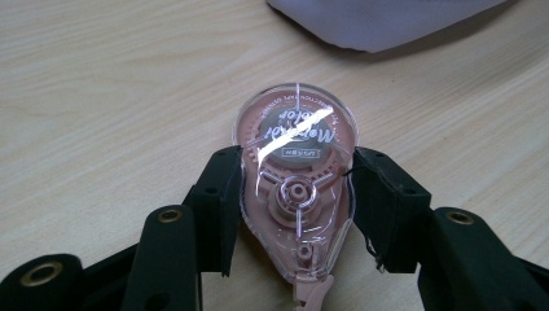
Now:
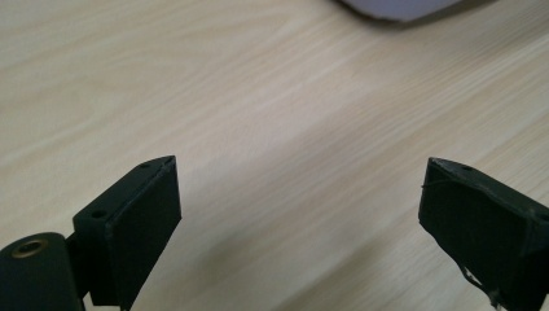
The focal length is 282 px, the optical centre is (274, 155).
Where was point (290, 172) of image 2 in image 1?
hidden
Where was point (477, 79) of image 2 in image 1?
[448, 119]
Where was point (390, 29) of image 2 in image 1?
[357, 63]
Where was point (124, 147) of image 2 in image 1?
[38, 183]
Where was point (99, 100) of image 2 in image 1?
[19, 126]
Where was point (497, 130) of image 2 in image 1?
[471, 176]
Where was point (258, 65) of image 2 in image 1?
[211, 95]
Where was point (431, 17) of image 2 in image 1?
[401, 53]
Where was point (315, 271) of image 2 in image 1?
out of view
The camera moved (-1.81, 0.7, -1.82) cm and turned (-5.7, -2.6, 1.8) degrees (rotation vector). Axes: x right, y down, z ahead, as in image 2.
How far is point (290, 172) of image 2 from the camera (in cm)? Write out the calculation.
In image 1: hidden, so can't triangulate
Depth by eye ~ 13.2 cm
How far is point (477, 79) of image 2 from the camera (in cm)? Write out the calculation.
In image 1: (448, 119)
Lens distortion: small
With the camera's turn undone = (448, 119) rotated by (5.7, 2.6, -1.8) degrees = (468, 82)
Shift in x = 468 - 477 = -9 px, too small to triangulate
Depth by eye ~ 15.5 cm
